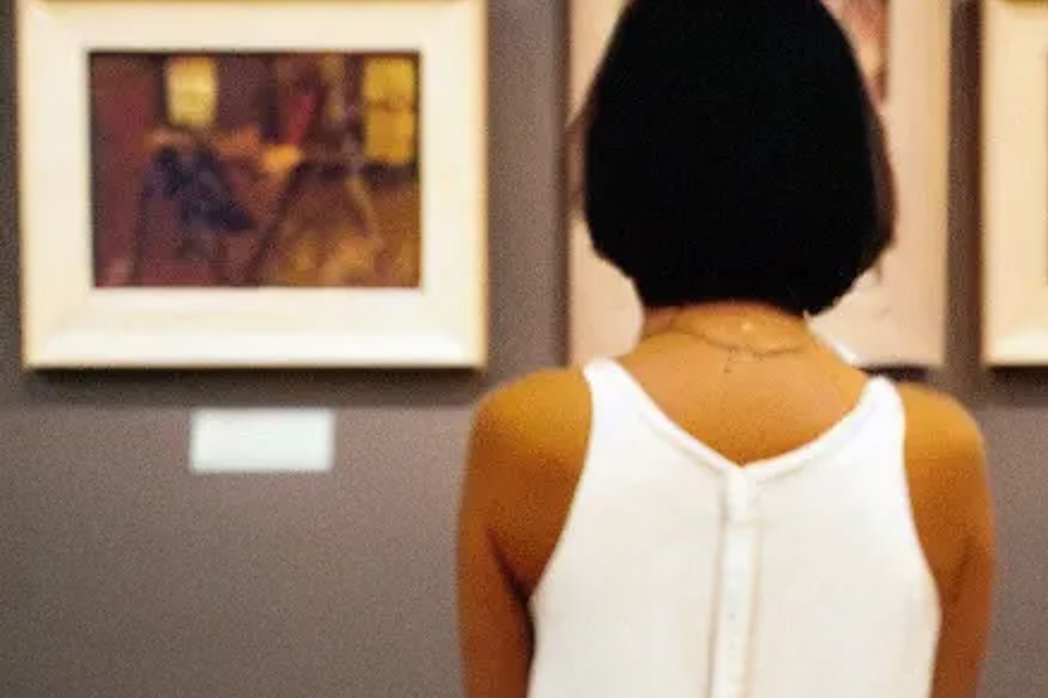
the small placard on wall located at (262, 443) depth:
221 centimetres
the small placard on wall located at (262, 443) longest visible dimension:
15 centimetres
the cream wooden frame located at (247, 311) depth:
217 centimetres
